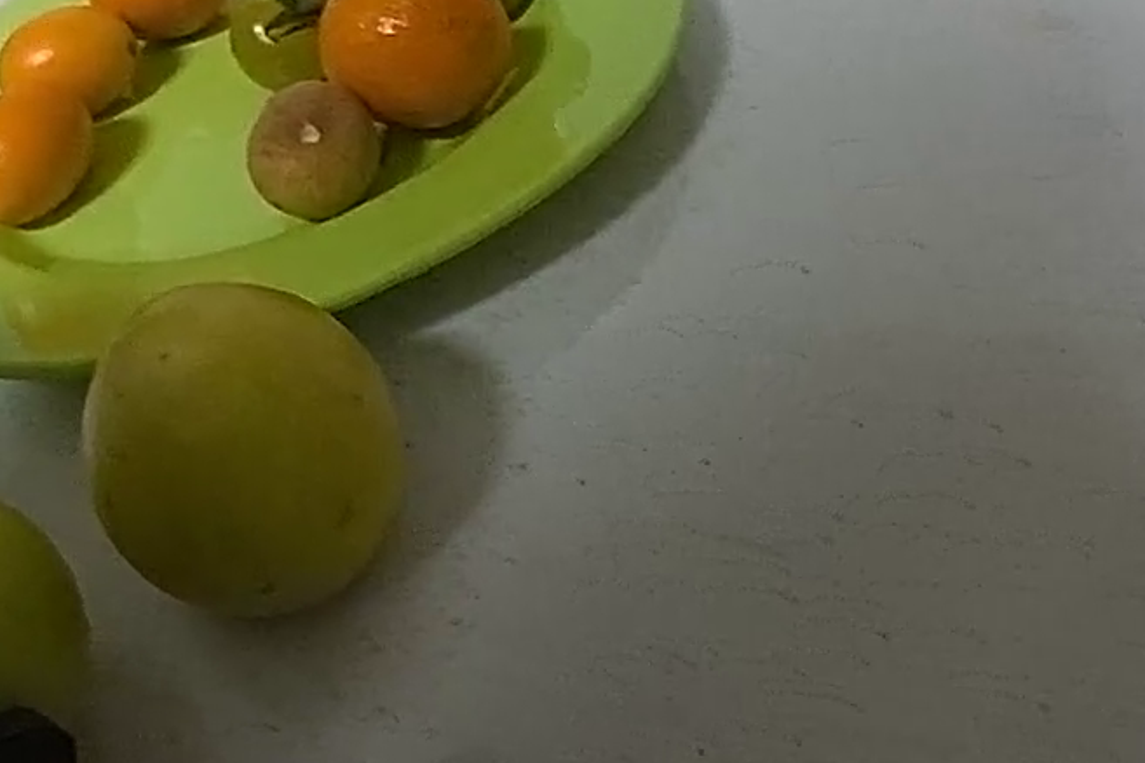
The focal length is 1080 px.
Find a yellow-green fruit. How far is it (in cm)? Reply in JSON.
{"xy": [246, 450], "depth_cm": 14.0}
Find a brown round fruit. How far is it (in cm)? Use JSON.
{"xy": [312, 136], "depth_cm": 19.9}
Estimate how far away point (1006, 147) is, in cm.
21.8
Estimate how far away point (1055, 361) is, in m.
0.183
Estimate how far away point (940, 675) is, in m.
0.153
